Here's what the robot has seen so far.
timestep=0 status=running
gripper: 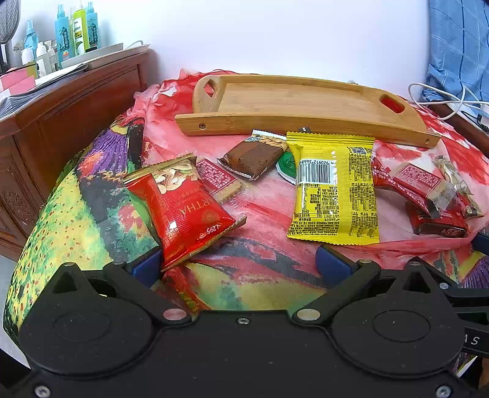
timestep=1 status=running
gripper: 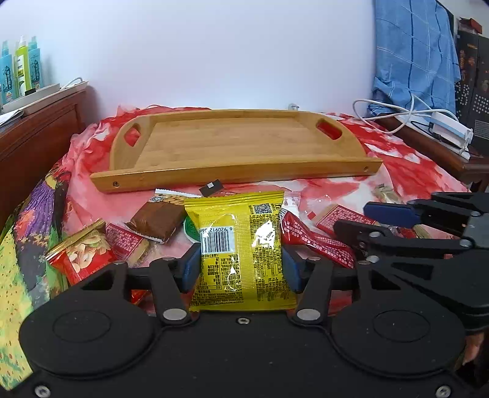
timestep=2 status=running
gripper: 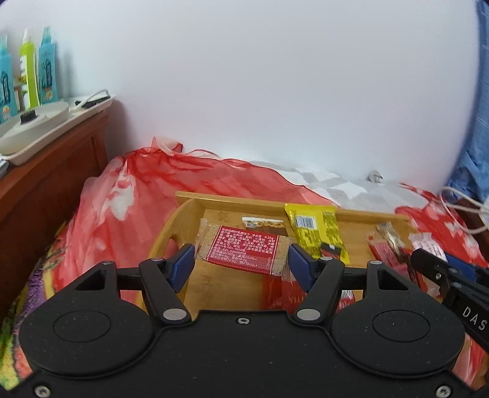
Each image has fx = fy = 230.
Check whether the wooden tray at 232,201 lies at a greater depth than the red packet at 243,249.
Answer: Yes
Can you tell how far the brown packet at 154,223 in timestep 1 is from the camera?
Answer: The brown packet at 154,223 in timestep 1 sits 7.3 inches from the camera.
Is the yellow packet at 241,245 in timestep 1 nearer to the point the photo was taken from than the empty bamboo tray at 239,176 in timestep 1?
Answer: Yes
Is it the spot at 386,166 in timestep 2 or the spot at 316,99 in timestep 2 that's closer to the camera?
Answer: In the depth comparison of the spot at 386,166 in timestep 2 and the spot at 316,99 in timestep 2, the closer one is the spot at 316,99 in timestep 2.
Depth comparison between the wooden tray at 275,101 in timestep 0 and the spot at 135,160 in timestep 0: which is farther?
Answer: From the camera's viewpoint, the farther of the wooden tray at 275,101 in timestep 0 and the spot at 135,160 in timestep 0 is the wooden tray at 275,101 in timestep 0.
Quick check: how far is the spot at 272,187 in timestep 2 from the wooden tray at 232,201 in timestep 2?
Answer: Going straight from the spot at 272,187 in timestep 2 to the wooden tray at 232,201 in timestep 2 covers 4.4 inches.
